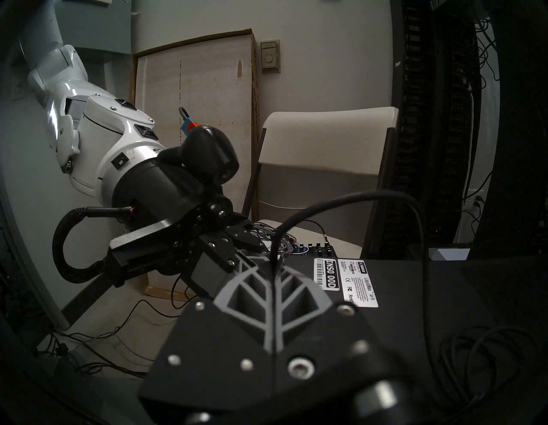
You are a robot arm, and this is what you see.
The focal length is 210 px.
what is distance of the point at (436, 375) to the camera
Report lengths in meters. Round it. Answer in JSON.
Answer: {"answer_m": 0.11}
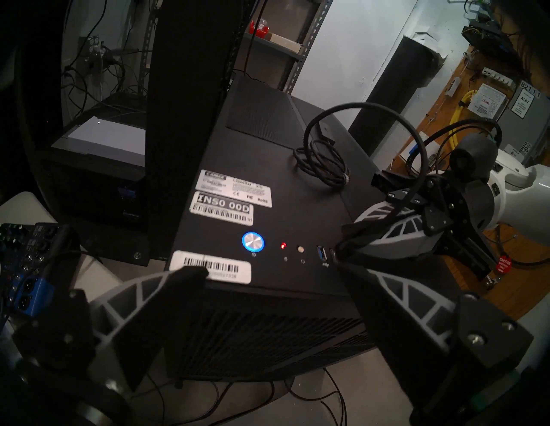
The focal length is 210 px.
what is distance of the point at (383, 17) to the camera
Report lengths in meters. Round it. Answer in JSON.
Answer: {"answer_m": 1.20}
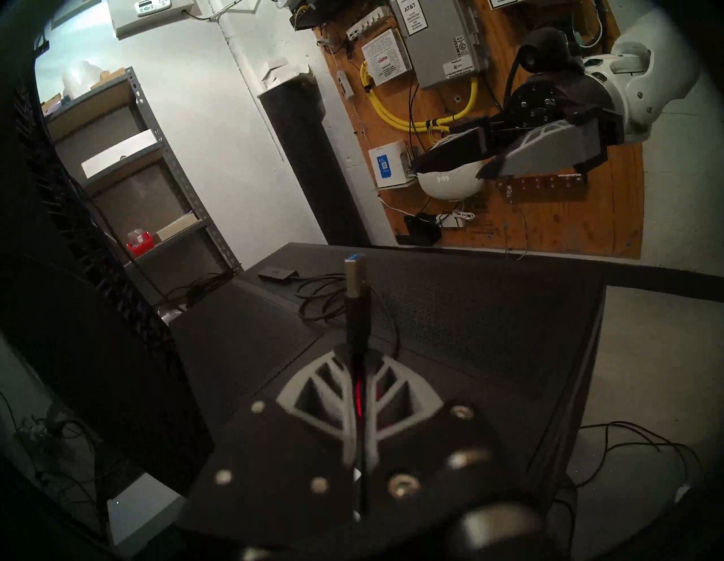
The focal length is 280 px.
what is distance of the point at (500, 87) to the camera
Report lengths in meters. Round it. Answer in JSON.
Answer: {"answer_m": 0.84}
